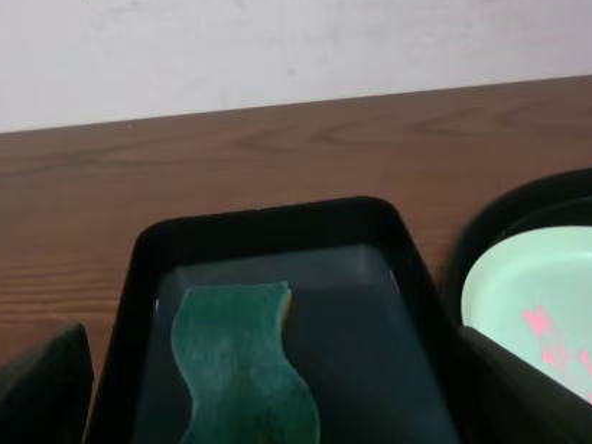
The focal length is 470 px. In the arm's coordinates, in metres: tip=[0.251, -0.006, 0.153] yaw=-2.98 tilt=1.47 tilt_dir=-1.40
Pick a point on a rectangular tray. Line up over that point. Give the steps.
Rectangular tray: at (366, 329)
Spot straight below the gripper: below the image
Error right in the image ≈ 0.048 m
Error up in the image ≈ 0.140 m
Image right, in the arm's axes = (cos(yaw), sin(yaw)) = (cos(-2.98), sin(-2.98)) = (-0.987, -0.161)
Image up, in the arm's axes = (-sin(yaw), cos(yaw)) = (0.161, -0.987)
Move = error right × image right + error up × image up = 0.048 × (-0.987, -0.161) + 0.140 × (0.161, -0.987) = (-0.025, -0.146) m
Target = tip + move = (0.251, -0.006) + (-0.025, -0.146) = (0.226, -0.152) m
Distance to move = √((-0.025)² + (-0.146)²) = 0.148 m
Already lined up (within 0.02 m)? 0.148 ≥ 0.02, so no
